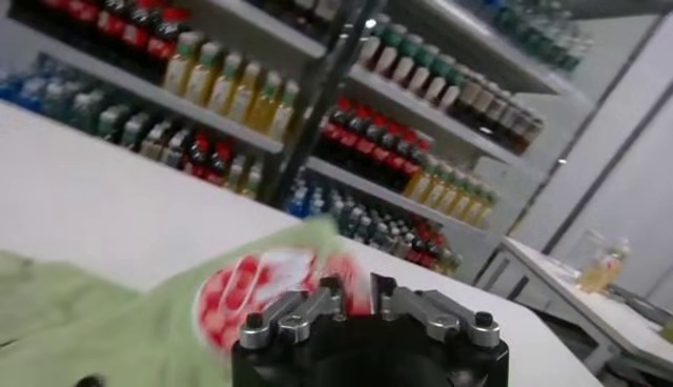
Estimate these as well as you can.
**Check which of point (315, 41) and point (183, 251) is farther from the camera.**
Point (315, 41).

**Check which of point (165, 109) and point (317, 98) is farther from the camera.**
Point (165, 109).

**Check which of point (433, 68) and point (76, 128) is farther from the camera.**
Point (433, 68).

**Any idea how far point (433, 68) is from point (315, 41), in inches? Round it.**
18 inches.

**How far does point (215, 182) lie from the point of view of this shot, in inches? Round it.**
49 inches.

**What's the 3D distance point (165, 109) to point (215, 182), in inches? Round it.**
15 inches.

